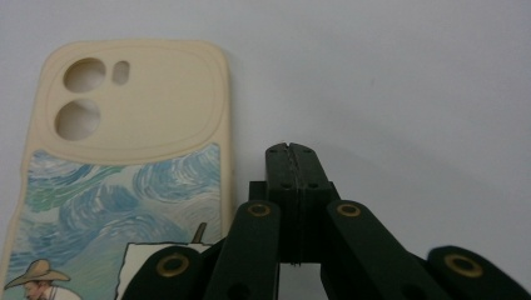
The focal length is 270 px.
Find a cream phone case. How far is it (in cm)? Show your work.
Position in the image: (118, 155)
Endpoints: (21, 169), (232, 169)
Apparent size = 232 - 21 = 211 px
Actual size ~ 8.1 cm
Distance = focal length * actual size / apparent size = 270 * 8.1 / 211 = 10.4 cm
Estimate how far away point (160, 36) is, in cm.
13.8
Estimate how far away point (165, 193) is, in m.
0.104
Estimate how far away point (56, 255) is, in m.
0.095
